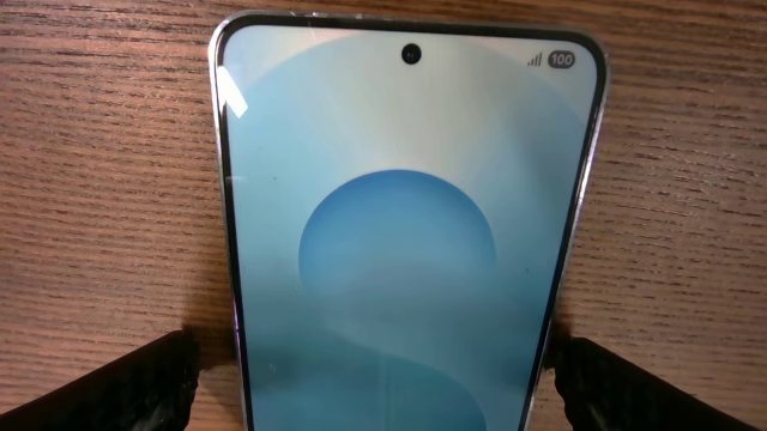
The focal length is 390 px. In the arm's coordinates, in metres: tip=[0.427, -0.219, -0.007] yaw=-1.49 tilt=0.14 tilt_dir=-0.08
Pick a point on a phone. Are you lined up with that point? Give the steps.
Phone: pixel (409, 127)
Where the gripper would land: (380, 352)
Error right in the picture ≈ 0.005 m
Error up in the picture ≈ 0.054 m
Picture right, in the arm's axes = (cos(yaw), sin(yaw)) = (cos(-1.49), sin(-1.49)) = (0.081, -0.997)
Picture up, in the arm's axes = (-sin(yaw), cos(yaw)) = (0.997, 0.081)
Move = error right · picture right + error up · picture up = 0.005 · (0.081, -0.997) + 0.054 · (0.997, 0.081) = (0.054, -0.001) m
New position = tip + move = (0.427, -0.219) + (0.054, -0.001) = (0.481, -0.220) m
Length of the move = √(0.054² + (-0.001)²) = 0.054 m
Lined up (within 0.02 m)? 0.054 ≥ 0.02, so no
